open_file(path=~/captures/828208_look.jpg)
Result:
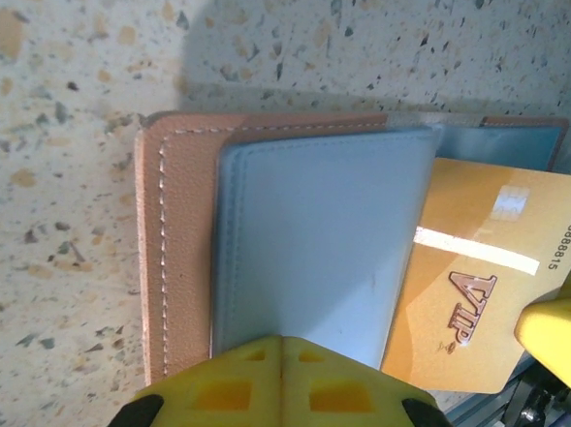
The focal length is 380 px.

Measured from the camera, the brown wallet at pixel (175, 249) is 7 centimeters away.
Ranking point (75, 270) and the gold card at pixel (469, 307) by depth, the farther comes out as the gold card at pixel (469, 307).
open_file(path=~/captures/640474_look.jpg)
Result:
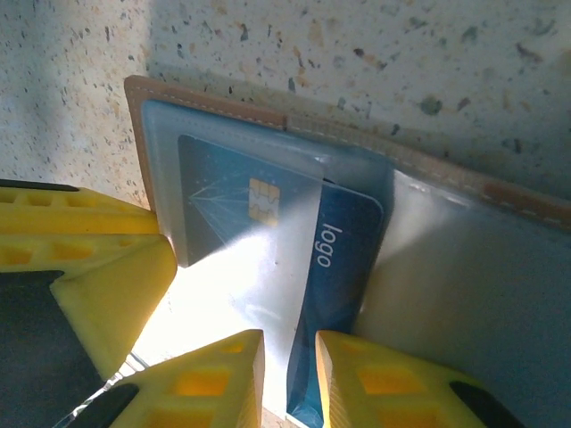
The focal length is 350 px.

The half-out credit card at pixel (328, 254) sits 8 centimeters from the camera.
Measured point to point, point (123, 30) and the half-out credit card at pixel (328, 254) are 9 centimeters apart.
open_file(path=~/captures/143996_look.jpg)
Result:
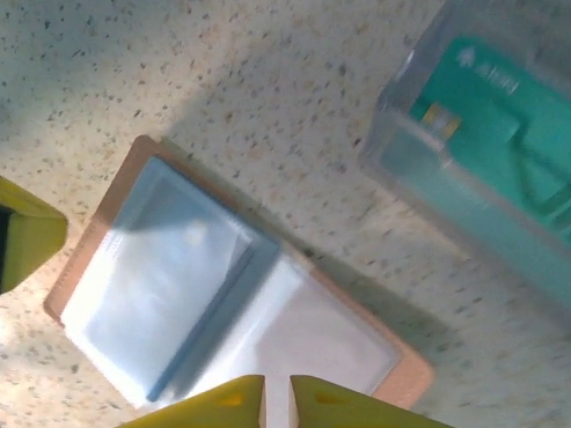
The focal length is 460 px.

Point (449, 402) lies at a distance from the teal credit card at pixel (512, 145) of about 10 centimeters.
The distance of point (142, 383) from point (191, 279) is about 5 centimeters.
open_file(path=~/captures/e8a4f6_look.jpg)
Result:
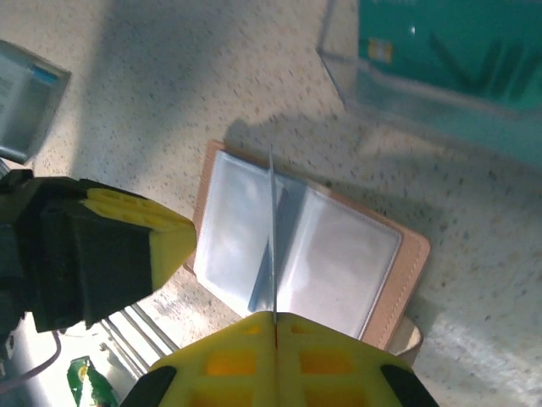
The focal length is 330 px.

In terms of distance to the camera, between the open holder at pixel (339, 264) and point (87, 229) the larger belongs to the open holder at pixel (339, 264).
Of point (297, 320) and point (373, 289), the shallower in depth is point (297, 320).
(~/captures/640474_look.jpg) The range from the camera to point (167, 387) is 6 centimeters.
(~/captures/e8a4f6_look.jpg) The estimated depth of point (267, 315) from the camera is 9 centimeters.
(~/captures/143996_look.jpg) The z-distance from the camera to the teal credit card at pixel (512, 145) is 13 centimeters.
